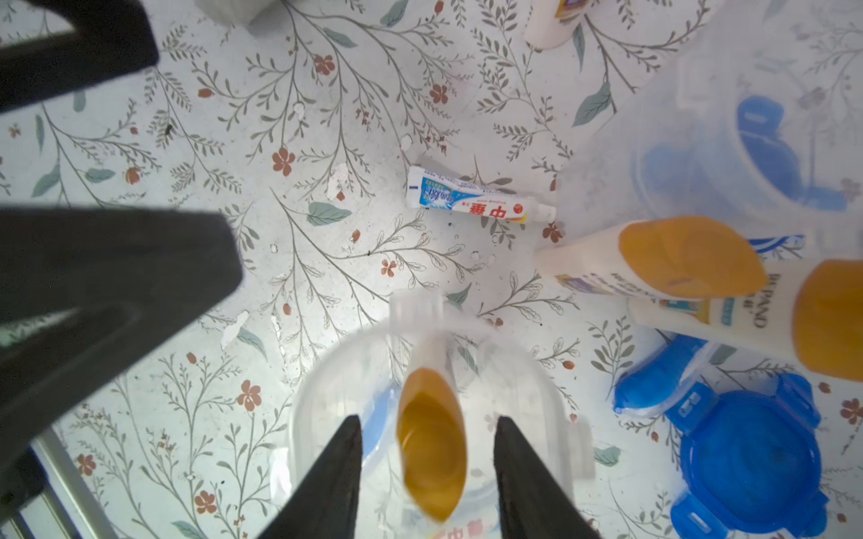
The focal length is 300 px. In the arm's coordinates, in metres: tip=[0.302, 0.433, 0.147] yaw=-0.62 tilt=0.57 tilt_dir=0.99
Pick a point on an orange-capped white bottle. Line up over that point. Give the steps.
Orange-capped white bottle: pixel (432, 443)
Where the gripper would land: (429, 435)
Error right in the image: about 0.000 m
Error up in the image: about -0.002 m
Image right, in the arm's axes = (cos(yaw), sin(yaw)) = (cos(-0.62), sin(-0.62)) = (0.814, -0.581)
Image up, in the arm's axes = (-sin(yaw), cos(yaw)) = (0.581, 0.814)
Move = error right * image right + error up * image up = 0.000 * (0.814, -0.581) + (-0.002) * (0.581, 0.814) = (-0.001, -0.002) m
Goal = tip + move = (0.302, 0.433) + (-0.001, -0.002) = (0.301, 0.431) m
Length of the move = sqrt((-0.001)^2 + (-0.002)^2) = 0.002 m
Already lined up (within 0.02 m)? 0.002 < 0.02, so yes
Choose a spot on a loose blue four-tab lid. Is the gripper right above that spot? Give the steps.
Loose blue four-tab lid: pixel (747, 452)
Where the gripper would land: (429, 435)
Error right in the image: about 0.218 m
Error up in the image: about -0.058 m
Image right, in the arm's axes = (cos(yaw), sin(yaw)) = (cos(-0.62), sin(-0.62)) = (0.814, -0.581)
Image up, in the arm's axes = (-sin(yaw), cos(yaw)) = (0.581, 0.814)
Move = error right * image right + error up * image up = 0.218 * (0.814, -0.581) + (-0.058) * (0.581, 0.814) = (0.144, -0.174) m
Goal = tip + move = (0.302, 0.433) + (0.144, -0.174) = (0.446, 0.259) m
Length of the move = sqrt(0.144^2 + (-0.174)^2) = 0.226 m
Lined up (within 0.02 m)? 0.226 >= 0.02, so no
